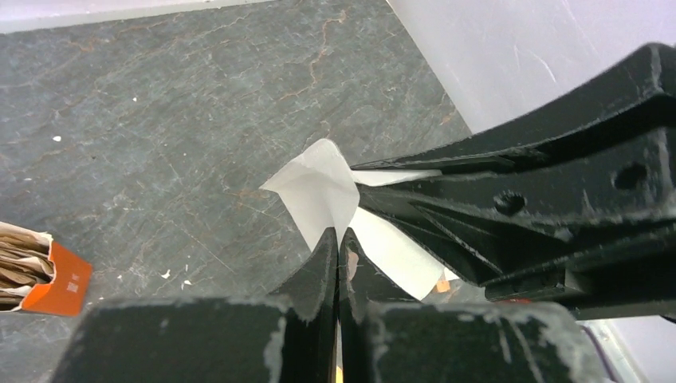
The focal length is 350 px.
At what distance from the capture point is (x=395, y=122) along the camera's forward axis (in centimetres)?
62.4

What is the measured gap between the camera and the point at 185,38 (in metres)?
0.51

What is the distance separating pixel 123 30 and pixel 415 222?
51.7cm

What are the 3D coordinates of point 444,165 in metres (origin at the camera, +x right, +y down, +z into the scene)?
(0.040, -0.011, 0.136)

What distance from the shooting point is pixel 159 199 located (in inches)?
16.59

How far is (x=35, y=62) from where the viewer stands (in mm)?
414

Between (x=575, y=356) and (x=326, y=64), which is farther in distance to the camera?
(x=326, y=64)

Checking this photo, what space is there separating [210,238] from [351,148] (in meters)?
0.26

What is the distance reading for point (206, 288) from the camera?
41.1 cm

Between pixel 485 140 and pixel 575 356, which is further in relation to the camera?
pixel 485 140

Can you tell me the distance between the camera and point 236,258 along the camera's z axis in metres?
0.44

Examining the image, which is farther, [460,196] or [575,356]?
[460,196]

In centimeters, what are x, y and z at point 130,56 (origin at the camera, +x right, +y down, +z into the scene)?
(-29.0, -18.5, 46.4)

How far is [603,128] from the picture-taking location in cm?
9.9

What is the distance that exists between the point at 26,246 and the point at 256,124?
12.02 inches

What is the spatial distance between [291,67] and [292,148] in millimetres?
148

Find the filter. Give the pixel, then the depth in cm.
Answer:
(323,187), 14.8 cm

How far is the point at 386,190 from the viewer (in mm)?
147
